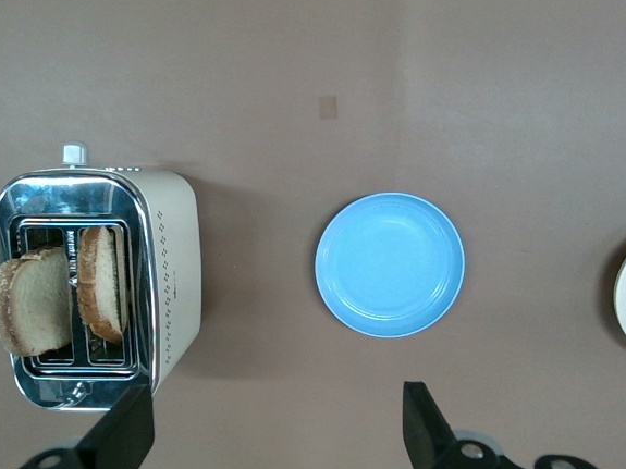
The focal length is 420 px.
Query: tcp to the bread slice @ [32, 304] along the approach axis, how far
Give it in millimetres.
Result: Approx. 225 mm.
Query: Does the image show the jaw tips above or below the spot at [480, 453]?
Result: In the image, the jaw tips are above the spot at [480, 453].
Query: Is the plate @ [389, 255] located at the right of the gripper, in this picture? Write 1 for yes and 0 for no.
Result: 1
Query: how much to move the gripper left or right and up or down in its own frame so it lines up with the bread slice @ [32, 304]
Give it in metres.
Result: Move the gripper 0.247 m left and 0.025 m down.
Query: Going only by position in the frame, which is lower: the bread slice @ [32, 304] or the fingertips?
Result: In the frame, the fingertips appear lower than the bread slice @ [32, 304].
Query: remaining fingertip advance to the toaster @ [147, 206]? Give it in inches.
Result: 9.8 in from the fingertips.
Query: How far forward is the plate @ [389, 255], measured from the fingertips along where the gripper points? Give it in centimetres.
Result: Still 41.4 cm.
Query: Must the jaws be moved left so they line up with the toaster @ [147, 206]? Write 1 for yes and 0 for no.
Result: 1
